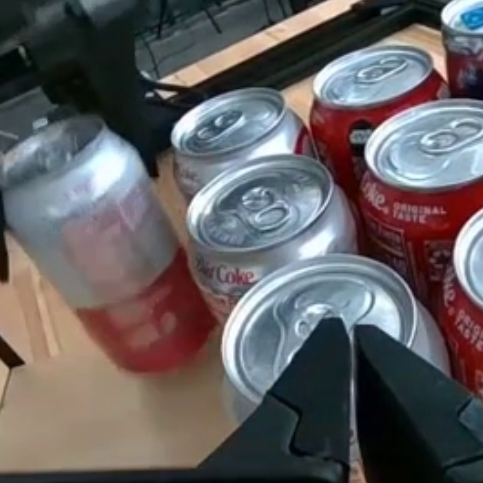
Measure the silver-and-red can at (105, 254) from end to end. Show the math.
True span ≈ 13.4 cm
Opposite edges: (43, 130), (164, 371)
Apparent span = √((164 − 43)² + (371 − 130)²) = 270 px
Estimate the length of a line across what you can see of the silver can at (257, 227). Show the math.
True span ≈ 5.6 cm
Opposite edges: (192, 261), (337, 188)
Apparent span = √((337 − 192)² + (261 − 188)²) = 162 px
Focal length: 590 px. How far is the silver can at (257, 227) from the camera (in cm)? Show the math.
Depth = focal length × true span / apparent span = 590 × 5.6 / 162 = 20.4 cm
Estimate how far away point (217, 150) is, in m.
0.247
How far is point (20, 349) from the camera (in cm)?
44.6
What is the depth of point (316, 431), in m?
0.065
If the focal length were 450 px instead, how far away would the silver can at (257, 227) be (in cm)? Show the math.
Depth = focal length × true span / apparent span = 450 × 5.6 / 162 = 15.6 cm
